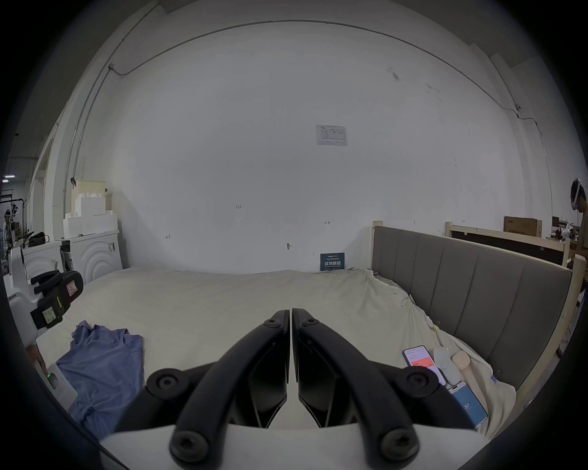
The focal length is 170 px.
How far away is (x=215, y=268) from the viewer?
3.971ft

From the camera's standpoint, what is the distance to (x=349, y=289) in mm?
813

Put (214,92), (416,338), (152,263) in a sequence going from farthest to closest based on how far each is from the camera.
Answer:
1. (152,263)
2. (214,92)
3. (416,338)

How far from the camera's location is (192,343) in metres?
0.428

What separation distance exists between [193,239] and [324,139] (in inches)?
48.14

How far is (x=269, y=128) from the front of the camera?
43.01 inches

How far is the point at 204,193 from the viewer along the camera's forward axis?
1.147 meters

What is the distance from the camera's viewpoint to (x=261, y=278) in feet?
3.470

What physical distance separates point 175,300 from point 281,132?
1231 mm

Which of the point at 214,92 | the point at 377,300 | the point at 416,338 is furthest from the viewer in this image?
the point at 214,92

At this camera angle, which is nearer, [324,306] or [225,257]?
[324,306]

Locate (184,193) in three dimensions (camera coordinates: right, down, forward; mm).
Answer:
(-847, -323, 1143)

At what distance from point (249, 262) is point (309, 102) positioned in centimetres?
128.5

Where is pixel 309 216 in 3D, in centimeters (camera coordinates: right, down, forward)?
(10.1, -13.0, 117.8)

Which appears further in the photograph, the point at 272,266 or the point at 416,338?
the point at 272,266

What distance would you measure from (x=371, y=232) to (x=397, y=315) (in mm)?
751

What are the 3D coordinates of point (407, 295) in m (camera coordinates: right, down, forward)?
(0.482, 0.256, 0.612)

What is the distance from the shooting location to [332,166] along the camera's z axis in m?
1.135

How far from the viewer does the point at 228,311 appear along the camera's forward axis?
0.650 meters

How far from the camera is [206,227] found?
1.177 m

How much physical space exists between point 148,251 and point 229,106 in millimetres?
1409

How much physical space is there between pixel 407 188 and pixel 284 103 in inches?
45.43

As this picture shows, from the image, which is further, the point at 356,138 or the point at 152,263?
the point at 152,263
